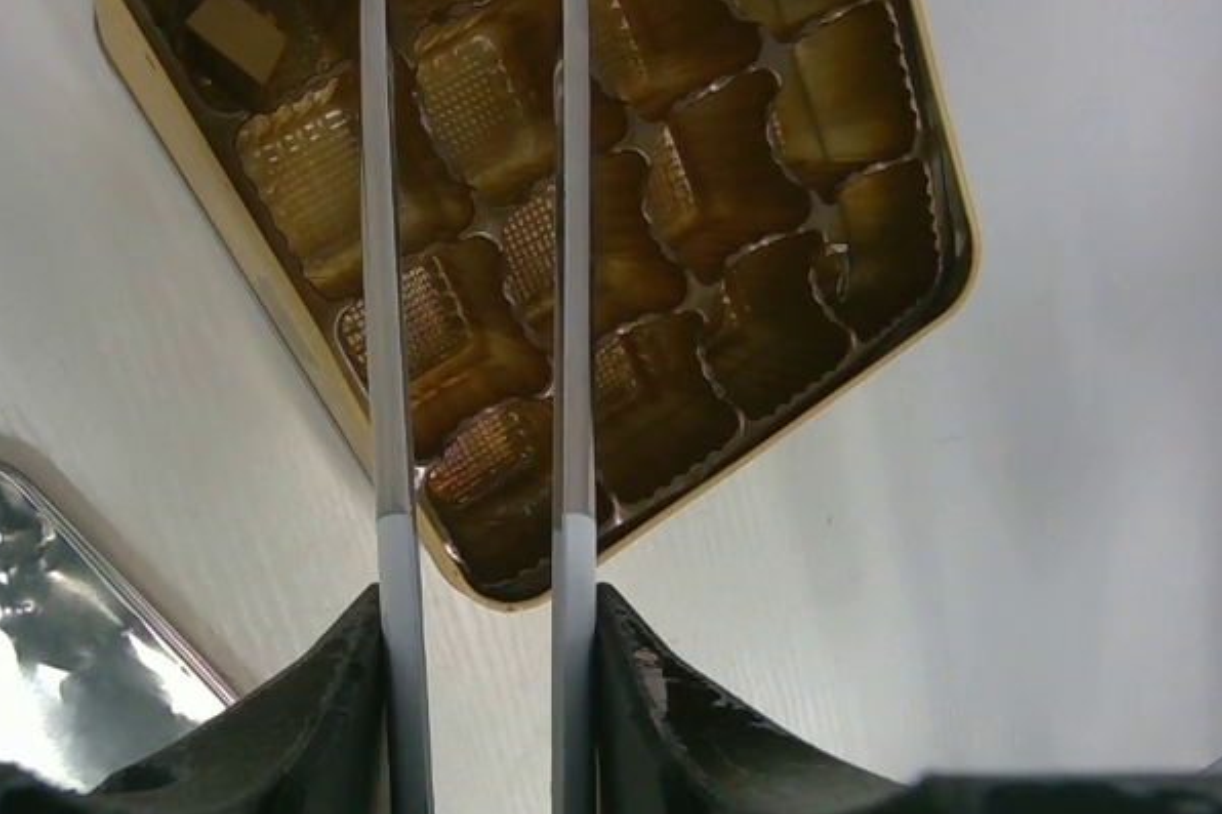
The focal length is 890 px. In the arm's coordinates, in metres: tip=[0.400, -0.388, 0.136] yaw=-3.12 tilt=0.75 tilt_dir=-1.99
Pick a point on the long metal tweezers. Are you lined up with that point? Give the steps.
Long metal tweezers: pixel (402, 679)
Spot straight below the gripper: (343, 472)
Gap right in the picture ~ -0.023 m, after correcting for the viewing angle (in raw pixels, the point is right of the landing spot)
Gap up in the picture ~ 0.000 m
Picture right, in the arm's axes = (cos(yaw), sin(yaw)) = (cos(-3.12), sin(-3.12)) = (-1.000, -0.022)
Picture up, in the arm's axes = (-sin(yaw), cos(yaw)) = (0.022, -1.000)
Move = gap right * picture right + gap up * picture up = -0.023 * (-1.000, -0.022) + 0.000 * (0.022, -1.000) = (0.023, 0.001) m
Target = tip + move = (0.400, -0.388) + (0.023, 0.001) = (0.423, -0.387) m
Distance to move = sqrt(0.023**2 + 0.001**2) = 0.023 m
Lined up (within 0.02 m)? 0.023 >= 0.02, so no
